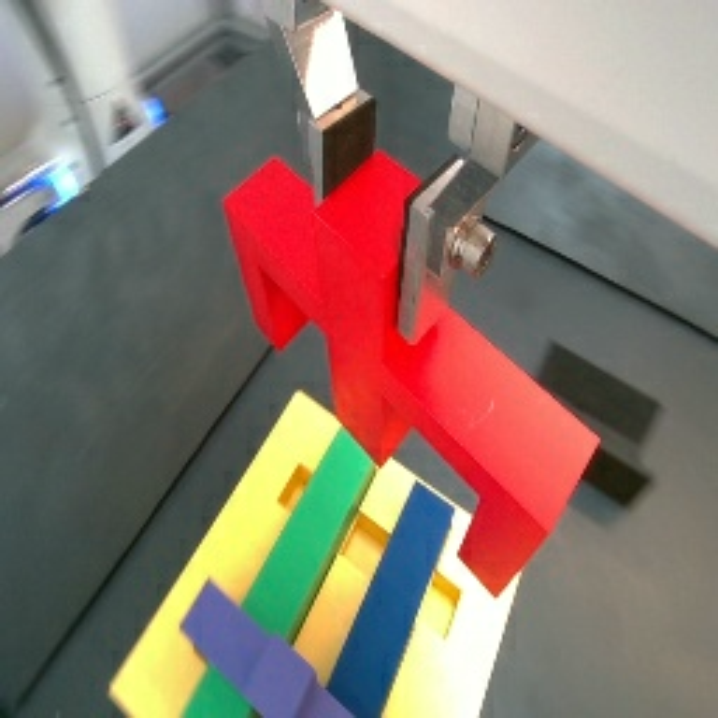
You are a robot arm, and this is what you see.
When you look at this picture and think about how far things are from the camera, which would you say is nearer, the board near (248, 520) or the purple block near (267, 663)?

the purple block

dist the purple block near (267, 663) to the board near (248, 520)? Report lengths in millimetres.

126 millimetres

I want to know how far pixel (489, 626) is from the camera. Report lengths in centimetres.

33.2 centimetres

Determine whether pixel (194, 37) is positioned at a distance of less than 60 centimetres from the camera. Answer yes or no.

no

